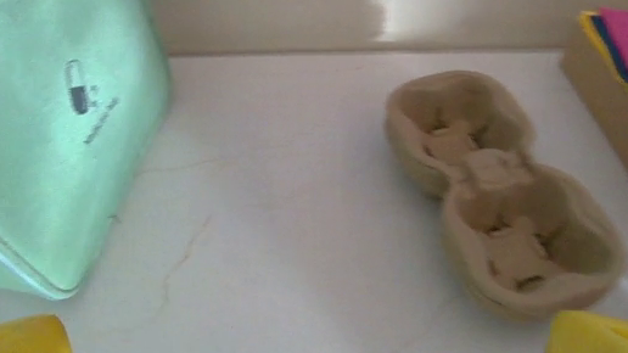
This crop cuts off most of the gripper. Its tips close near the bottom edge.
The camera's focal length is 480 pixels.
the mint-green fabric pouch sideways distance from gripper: 17.0 centimetres to the left
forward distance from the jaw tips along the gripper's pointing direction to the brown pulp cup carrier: 22.0 centimetres
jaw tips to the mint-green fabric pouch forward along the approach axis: 22.9 centimetres
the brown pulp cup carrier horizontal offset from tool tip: 17.3 centimetres to the right
